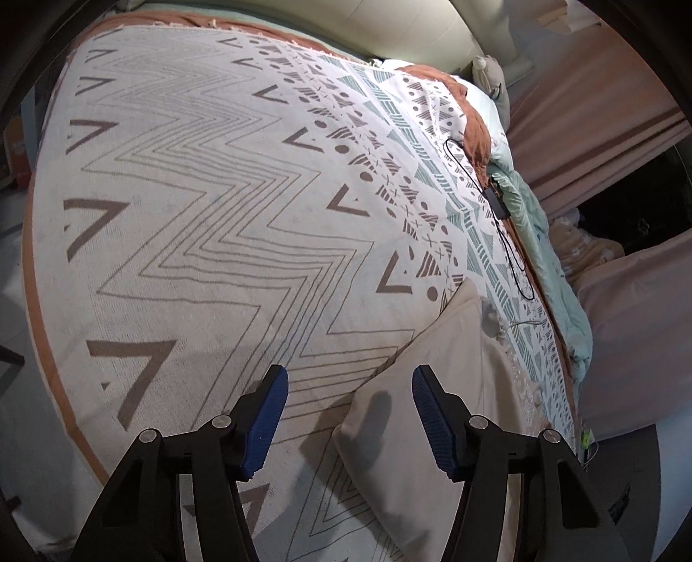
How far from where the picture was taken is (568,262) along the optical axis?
1.152m

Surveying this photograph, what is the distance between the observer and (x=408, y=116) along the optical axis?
462 mm

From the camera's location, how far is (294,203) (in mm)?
181

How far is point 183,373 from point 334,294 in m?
0.104

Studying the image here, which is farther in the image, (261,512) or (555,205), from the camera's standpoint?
(555,205)

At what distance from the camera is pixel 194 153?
13.7cm

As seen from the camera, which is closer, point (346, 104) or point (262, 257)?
point (262, 257)

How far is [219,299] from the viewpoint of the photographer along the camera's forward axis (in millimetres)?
122

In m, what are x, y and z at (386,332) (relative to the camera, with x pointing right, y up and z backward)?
(0.028, -0.024, -0.192)

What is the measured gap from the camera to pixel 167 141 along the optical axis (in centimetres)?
12.4

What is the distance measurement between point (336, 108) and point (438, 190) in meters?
0.211

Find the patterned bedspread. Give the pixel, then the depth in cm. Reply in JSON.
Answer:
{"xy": [216, 216], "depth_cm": 13.6}

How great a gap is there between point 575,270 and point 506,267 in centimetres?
117.3

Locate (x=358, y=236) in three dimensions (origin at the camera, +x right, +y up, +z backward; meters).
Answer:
(0.009, 0.050, -0.207)

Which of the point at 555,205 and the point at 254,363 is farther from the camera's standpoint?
the point at 555,205

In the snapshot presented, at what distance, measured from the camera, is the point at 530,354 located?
471 millimetres

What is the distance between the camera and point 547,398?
20.25 inches

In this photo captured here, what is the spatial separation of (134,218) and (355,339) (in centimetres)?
15.1
